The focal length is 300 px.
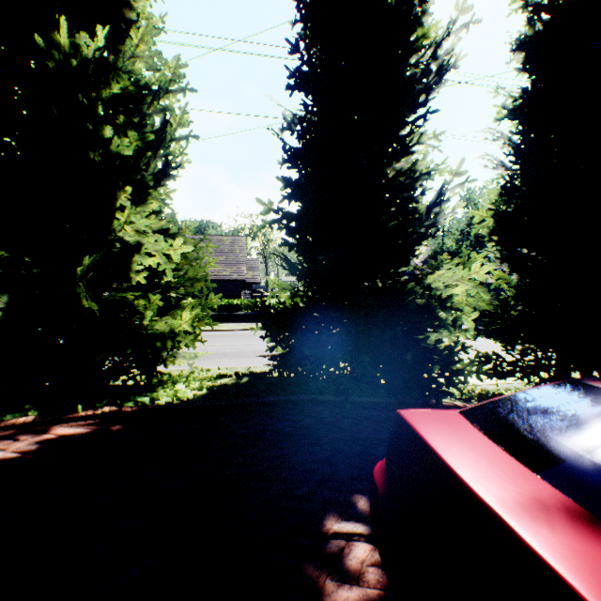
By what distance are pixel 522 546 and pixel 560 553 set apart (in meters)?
0.10

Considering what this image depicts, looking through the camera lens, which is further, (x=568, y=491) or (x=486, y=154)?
(x=486, y=154)

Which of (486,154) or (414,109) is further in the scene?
(486,154)

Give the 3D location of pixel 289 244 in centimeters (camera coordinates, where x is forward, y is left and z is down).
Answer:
(639, 23, -119)

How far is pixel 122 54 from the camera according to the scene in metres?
4.96

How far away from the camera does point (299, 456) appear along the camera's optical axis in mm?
3402

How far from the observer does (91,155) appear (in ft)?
14.7

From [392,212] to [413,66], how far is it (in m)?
2.61

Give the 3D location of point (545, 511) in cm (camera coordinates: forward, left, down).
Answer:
(110, -89, 77)

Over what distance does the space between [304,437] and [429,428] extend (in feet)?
8.17

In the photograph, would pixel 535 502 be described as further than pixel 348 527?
No

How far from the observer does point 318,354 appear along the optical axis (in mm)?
5789

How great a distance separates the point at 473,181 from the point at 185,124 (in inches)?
214

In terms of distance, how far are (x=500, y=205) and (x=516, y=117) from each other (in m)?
2.12

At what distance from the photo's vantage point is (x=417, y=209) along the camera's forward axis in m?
6.40

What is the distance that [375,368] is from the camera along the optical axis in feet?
21.6

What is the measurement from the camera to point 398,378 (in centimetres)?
551

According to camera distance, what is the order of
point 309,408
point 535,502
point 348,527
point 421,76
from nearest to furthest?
1. point 535,502
2. point 348,527
3. point 309,408
4. point 421,76

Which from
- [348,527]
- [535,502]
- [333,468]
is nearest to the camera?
[535,502]

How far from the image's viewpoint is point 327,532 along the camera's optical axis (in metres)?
2.37

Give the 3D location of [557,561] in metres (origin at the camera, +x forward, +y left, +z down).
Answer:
(0.90, -0.77, 0.78)

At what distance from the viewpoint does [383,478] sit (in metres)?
1.93

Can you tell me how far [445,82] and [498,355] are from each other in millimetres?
6717
